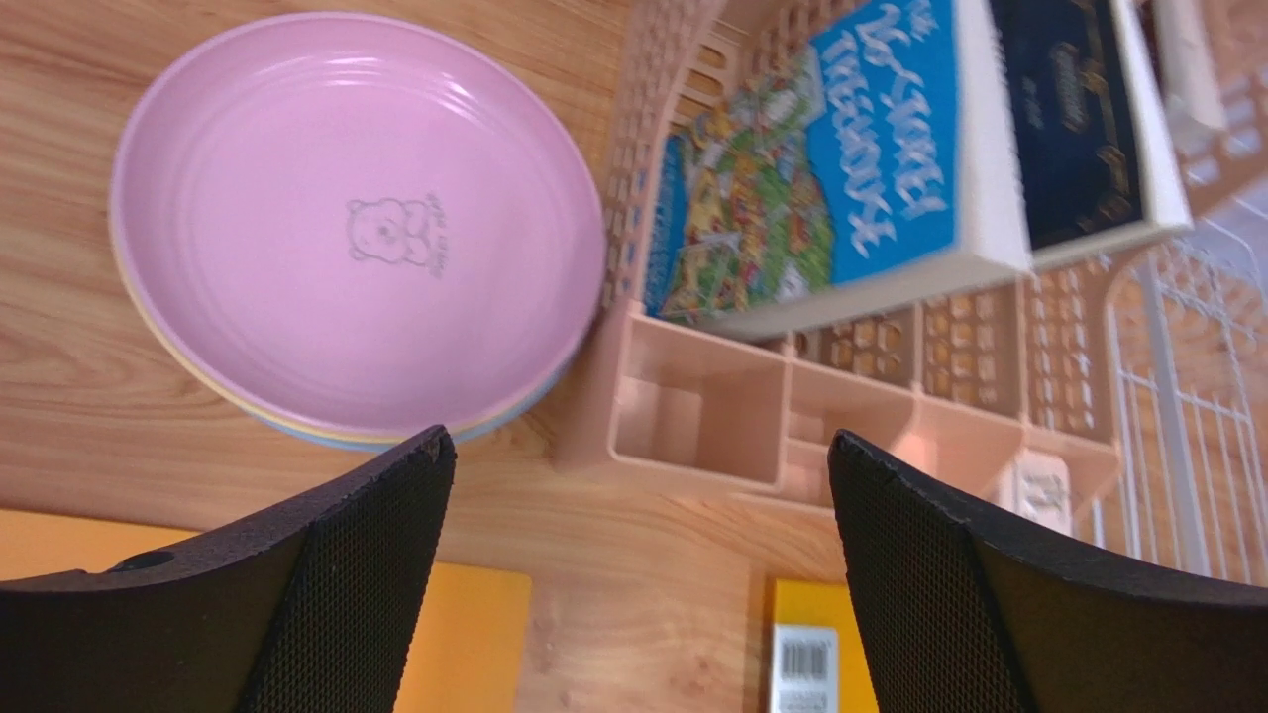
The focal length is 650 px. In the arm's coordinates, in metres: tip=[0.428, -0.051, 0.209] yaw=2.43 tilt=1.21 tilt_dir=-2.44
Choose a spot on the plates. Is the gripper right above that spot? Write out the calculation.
Plates: at (358, 223)
Where the gripper would land: (493, 508)
Error right in the image ≈ -0.079 m
Error up in the image ≈ 0.127 m
Image right, in the arm's axes = (cos(yaw), sin(yaw)) = (cos(2.43), sin(2.43)) = (-0.757, 0.653)
Image up, in the arm's axes = (-sin(yaw), cos(yaw)) = (-0.653, -0.757)
Move = error right * image right + error up * image up = -0.079 * (-0.757, 0.653) + 0.127 * (-0.653, -0.757) = (-0.023, -0.148) m
Target = tip + move = (0.428, -0.051) + (-0.023, -0.148) = (0.405, -0.199) m
Length of the move = sqrt((-0.023)^2 + (-0.148)^2) = 0.150 m
Lined up (within 0.02 m)? 0.150 >= 0.02, so no
